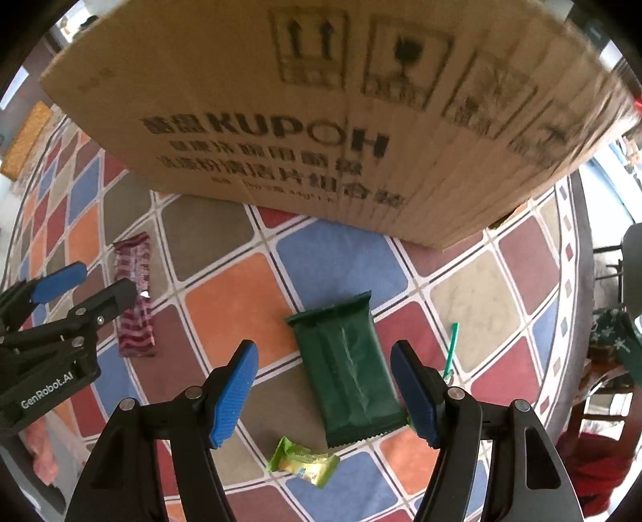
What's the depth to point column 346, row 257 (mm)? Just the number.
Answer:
154
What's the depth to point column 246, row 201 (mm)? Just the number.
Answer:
148
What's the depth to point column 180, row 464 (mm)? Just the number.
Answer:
40
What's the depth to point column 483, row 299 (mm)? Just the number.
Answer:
149
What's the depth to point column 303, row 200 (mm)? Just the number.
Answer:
128
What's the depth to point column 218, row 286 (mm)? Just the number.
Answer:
152
